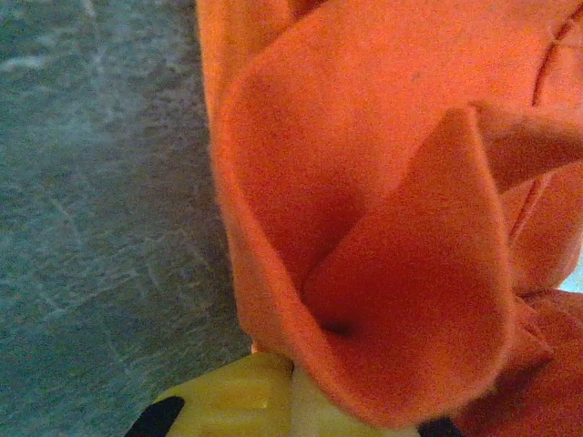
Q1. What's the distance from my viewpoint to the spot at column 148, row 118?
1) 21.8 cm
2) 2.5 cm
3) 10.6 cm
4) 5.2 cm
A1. 4

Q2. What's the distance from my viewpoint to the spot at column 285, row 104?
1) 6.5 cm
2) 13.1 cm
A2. 1

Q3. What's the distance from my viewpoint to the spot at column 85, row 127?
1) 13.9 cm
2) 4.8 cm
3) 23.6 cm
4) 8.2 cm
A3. 2

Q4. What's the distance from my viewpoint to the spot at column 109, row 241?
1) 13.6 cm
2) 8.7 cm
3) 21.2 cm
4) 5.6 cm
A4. 4

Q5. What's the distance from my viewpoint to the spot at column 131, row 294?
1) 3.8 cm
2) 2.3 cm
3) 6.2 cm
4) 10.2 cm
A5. 3

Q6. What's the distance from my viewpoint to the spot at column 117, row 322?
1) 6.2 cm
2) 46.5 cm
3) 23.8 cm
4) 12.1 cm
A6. 1

